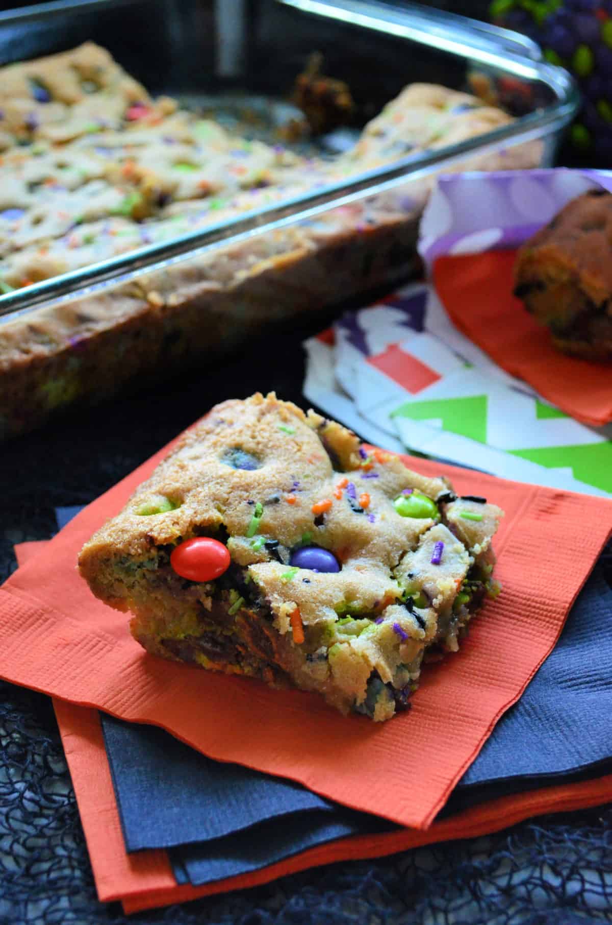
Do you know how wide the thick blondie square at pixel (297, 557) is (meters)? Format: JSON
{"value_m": 0.06}
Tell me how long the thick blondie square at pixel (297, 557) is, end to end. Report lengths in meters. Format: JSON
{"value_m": 0.09}
